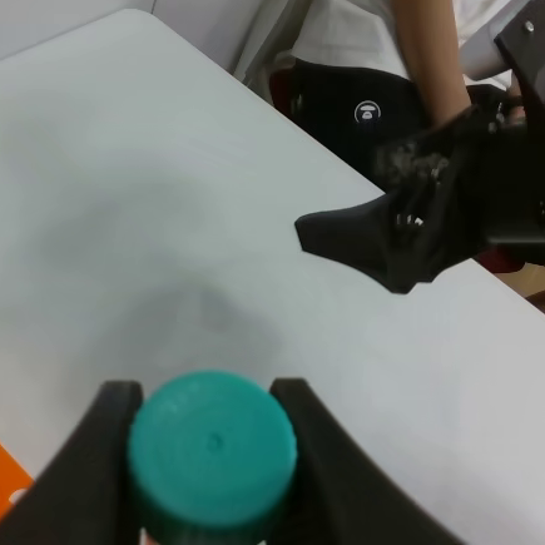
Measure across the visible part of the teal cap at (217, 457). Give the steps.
Real size ≈ 2.1 cm
Edges: (128, 457), (296, 457)
Apparent size = 296 - 128 = 168 px
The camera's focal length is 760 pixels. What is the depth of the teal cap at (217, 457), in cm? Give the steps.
Depth = focal length · real size / apparent size = 760 · 2.1 / 168 = 9.5 cm
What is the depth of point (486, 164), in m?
0.356
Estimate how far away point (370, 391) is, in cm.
51.7
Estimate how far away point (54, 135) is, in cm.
57.1
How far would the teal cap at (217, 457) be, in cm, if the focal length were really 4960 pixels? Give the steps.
Depth = focal length · real size / apparent size = 4960 · 2.1 / 168 = 62.0 cm
